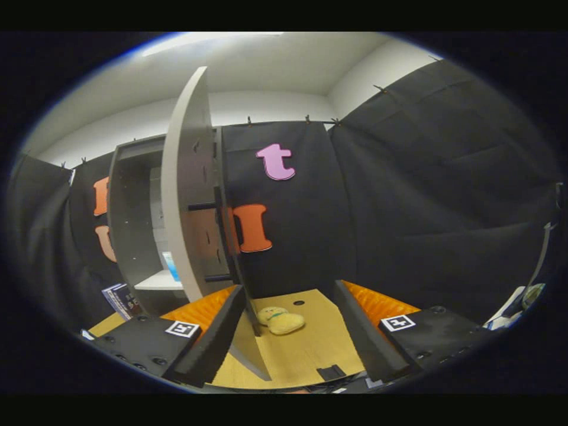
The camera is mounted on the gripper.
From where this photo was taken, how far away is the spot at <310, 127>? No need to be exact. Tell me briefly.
That's 106 centimeters.
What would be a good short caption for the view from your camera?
Open cabinet and yellow plush toy on a table
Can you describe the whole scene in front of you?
My two gripper fingers, with orange parts and black-and-white markers, reach over a yellowish wooden table where a soft yellow toy is lying. To the left is a grey cabinet with its door open, showing a shelf inside. Black cloth hangs all around, with pink and orange letter shapes fixed to it.
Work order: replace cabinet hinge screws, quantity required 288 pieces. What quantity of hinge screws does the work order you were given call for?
288 pieces
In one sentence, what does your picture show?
It shows my gripper over a wooden table with a yellow soft toy beside an open grey cabinet, in front of black cloth decorated with colourful letters.
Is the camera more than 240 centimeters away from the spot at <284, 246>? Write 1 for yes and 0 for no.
0
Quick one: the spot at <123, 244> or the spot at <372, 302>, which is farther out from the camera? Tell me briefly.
The spot at <123, 244> is the more distant one.
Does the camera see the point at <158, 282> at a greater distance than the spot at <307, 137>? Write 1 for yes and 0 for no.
0
